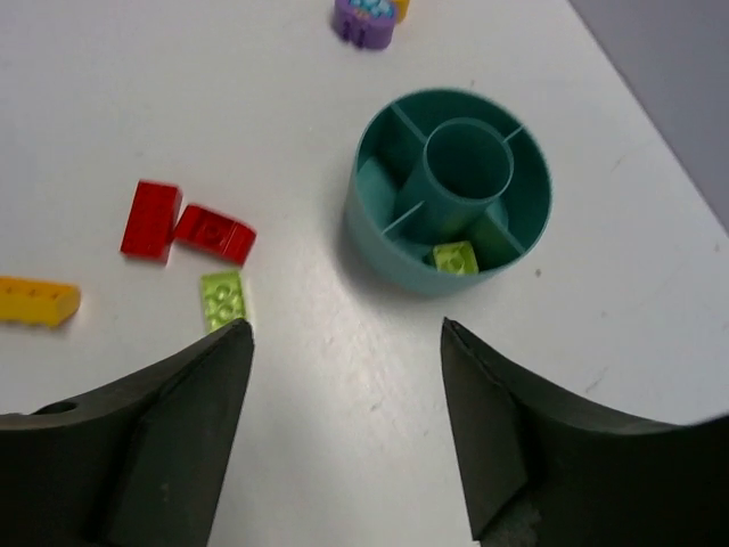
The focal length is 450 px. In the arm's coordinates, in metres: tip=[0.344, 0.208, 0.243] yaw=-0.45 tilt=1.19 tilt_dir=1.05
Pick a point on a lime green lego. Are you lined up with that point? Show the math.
Lime green lego: at (221, 290)
Spot straight below the gripper: (309, 381)
Offset right in the picture ≈ -0.072 m
Offset up in the picture ≈ 0.067 m
Picture right, in the arm's axes = (cos(yaw), sin(yaw)) = (cos(-0.45), sin(-0.45)) = (0.900, -0.435)
Picture up, in the arm's axes = (-sin(yaw), cos(yaw)) = (0.435, 0.900)
Move = offset right · picture right + offset up · picture up = -0.072 · (0.900, -0.435) + 0.067 · (0.435, 0.900) = (-0.036, 0.092) m
New position = tip + move = (0.344, 0.208) + (-0.036, 0.092) = (0.308, 0.300) m
Distance to move = √((-0.036)² + 0.092²) = 0.099 m
Lined up (within 0.02 m)? 0.099 ≥ 0.02, so no
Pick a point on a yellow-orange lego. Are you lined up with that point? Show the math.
Yellow-orange lego: at (29, 301)
Spot straight below the gripper: (309, 381)
Offset right in the picture ≈ -0.203 m
Offset up in the picture ≈ 0.048 m
Picture right, in the arm's axes = (cos(yaw), sin(yaw)) = (cos(-0.45), sin(-0.45)) = (0.900, -0.435)
Picture up, in the arm's axes = (-sin(yaw), cos(yaw)) = (0.435, 0.900)
Move = offset right · picture right + offset up · picture up = -0.203 · (0.900, -0.435) + 0.048 · (0.435, 0.900) = (-0.162, 0.132) m
New position = tip + move = (0.344, 0.208) + (-0.162, 0.132) = (0.182, 0.340) m
Distance to move = √((-0.162)² + 0.132²) = 0.209 m
Lined up (within 0.02 m)? 0.209 ≥ 0.02, so no
